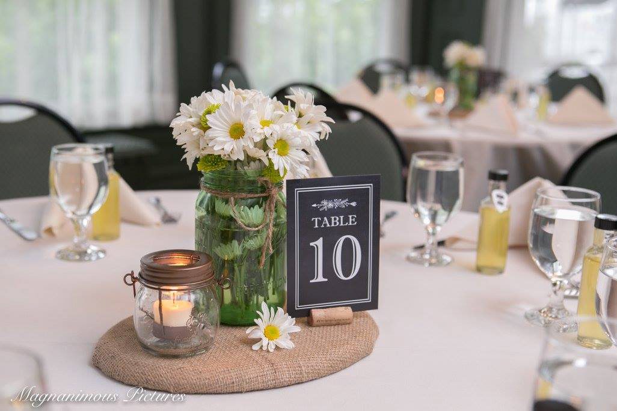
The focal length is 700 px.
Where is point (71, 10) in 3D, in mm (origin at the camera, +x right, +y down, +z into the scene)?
(-1407, -1160, 4172)

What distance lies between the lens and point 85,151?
1291mm

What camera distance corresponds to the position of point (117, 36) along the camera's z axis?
4457 millimetres

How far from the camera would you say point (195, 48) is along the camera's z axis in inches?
202

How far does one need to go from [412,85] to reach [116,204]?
117 inches

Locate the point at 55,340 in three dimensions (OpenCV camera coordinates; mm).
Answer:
(-312, 167, 863)

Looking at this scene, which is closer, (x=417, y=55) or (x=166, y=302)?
(x=166, y=302)

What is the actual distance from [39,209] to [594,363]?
128 centimetres

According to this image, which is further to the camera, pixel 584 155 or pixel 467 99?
pixel 467 99

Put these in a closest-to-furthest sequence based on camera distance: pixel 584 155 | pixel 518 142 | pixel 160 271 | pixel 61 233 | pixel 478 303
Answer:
pixel 160 271, pixel 478 303, pixel 61 233, pixel 584 155, pixel 518 142

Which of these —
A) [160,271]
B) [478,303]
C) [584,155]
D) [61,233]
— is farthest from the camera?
[584,155]

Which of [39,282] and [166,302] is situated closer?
[166,302]

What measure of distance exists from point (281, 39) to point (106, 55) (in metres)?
1.42

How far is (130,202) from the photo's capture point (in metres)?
1.40

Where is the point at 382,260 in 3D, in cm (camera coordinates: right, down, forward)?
(13, 10, 125)

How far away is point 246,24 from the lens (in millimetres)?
5262

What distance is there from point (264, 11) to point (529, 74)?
6.88 ft

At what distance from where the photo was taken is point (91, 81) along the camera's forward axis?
173 inches

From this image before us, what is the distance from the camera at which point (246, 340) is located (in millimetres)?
841

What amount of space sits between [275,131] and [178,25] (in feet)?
14.5

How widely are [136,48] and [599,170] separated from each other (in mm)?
3508

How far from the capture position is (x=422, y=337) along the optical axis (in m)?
0.92

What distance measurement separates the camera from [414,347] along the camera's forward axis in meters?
0.89
